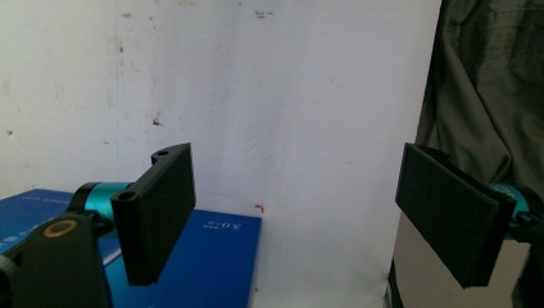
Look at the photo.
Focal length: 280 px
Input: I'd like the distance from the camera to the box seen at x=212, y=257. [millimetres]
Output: 218
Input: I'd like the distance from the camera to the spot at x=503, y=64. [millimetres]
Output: 274
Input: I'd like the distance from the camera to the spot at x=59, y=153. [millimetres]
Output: 286
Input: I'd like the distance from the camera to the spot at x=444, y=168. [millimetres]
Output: 81
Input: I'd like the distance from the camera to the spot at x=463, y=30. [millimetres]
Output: 301
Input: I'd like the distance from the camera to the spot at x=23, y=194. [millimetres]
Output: 277
